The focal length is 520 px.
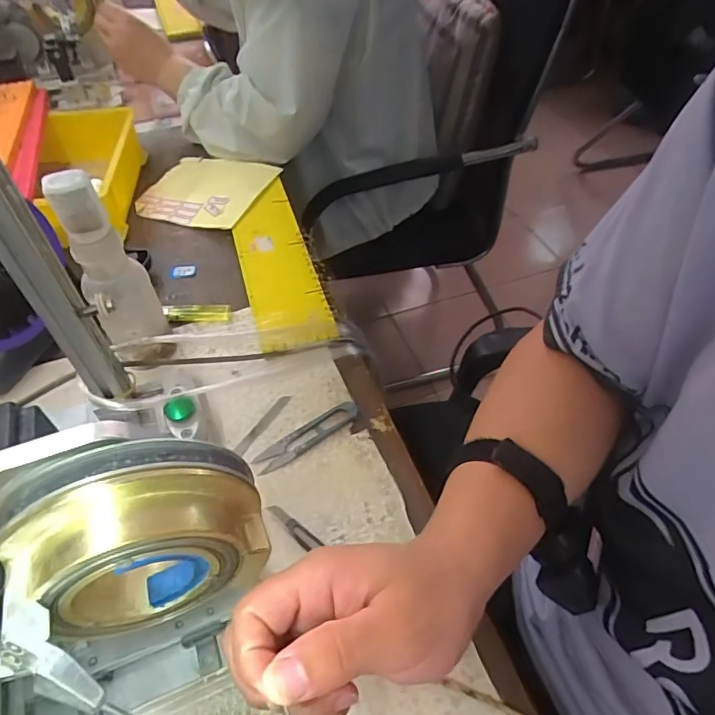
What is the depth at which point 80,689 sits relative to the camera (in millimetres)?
199

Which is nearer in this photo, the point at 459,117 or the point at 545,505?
the point at 545,505

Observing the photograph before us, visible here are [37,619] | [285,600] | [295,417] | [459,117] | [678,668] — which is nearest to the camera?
[37,619]

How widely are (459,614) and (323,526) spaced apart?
6.85 inches

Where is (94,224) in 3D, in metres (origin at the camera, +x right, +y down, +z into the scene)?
(-0.209, -0.106, 0.412)

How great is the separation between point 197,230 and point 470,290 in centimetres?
101.7

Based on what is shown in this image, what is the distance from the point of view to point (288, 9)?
2.053 feet

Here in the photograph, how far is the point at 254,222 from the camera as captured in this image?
0.648 meters

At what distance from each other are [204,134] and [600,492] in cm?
67.7

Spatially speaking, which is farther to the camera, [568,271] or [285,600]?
[568,271]

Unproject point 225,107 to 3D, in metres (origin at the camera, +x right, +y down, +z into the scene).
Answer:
(-0.179, -0.340, 0.704)

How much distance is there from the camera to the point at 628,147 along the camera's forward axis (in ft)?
6.313

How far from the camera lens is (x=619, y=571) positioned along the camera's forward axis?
0.358 m

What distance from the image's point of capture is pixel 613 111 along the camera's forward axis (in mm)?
1787

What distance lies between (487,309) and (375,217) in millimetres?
701

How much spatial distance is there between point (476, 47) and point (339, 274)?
45.5cm

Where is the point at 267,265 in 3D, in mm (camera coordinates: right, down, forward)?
(-105, -107, 600)

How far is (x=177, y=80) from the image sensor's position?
0.839m

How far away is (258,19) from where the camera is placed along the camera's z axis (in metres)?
0.653

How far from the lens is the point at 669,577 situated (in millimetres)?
323

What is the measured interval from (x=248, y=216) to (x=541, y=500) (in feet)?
1.623

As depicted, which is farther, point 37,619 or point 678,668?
point 678,668

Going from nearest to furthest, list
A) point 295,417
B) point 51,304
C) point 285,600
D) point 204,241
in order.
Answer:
point 285,600 → point 51,304 → point 295,417 → point 204,241
